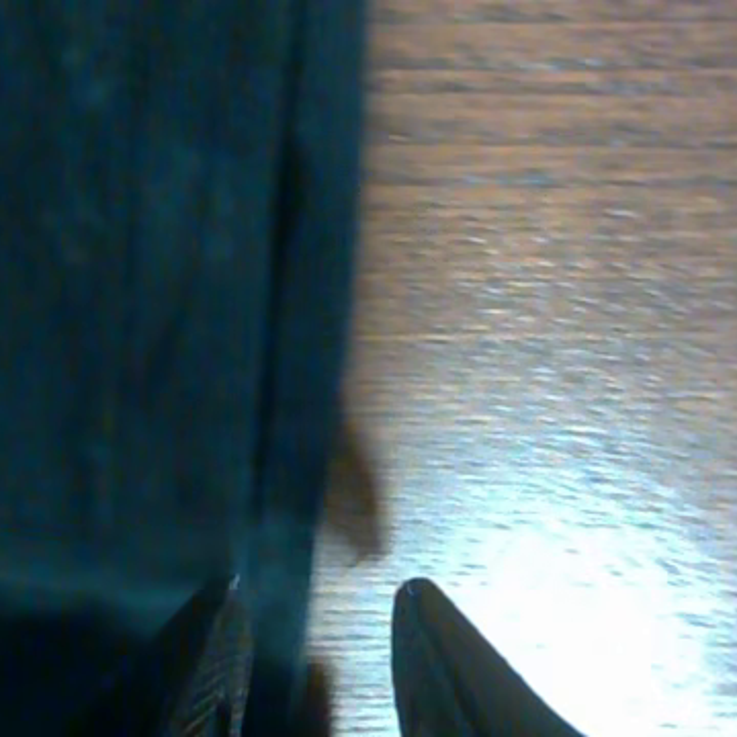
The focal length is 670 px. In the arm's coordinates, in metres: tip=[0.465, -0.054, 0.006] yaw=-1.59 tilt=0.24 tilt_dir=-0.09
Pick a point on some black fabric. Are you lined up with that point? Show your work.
Black fabric: at (11, 203)
Where the gripper would land: (315, 569)
Gap right in the image ≈ -0.044 m
Gap up in the image ≈ 0.057 m
Image right, in the arm's axes = (cos(yaw), sin(yaw)) = (cos(-1.59), sin(-1.59)) = (-0.019, -1.000)
Image up, in the arm's axes = (-sin(yaw), cos(yaw)) = (1.000, -0.019)
Move = gap right × image right + gap up × image up = -0.044 × (-0.019, -1.000) + 0.057 × (1.000, -0.019) = (0.058, 0.043) m
Goal = tip + move = (0.465, -0.054) + (0.058, 0.043) = (0.523, -0.011) m
Length of the move = √(0.058² + 0.043²) = 0.072 m
Lined up (within 0.02 m)? 0.072 ≥ 0.02, so no
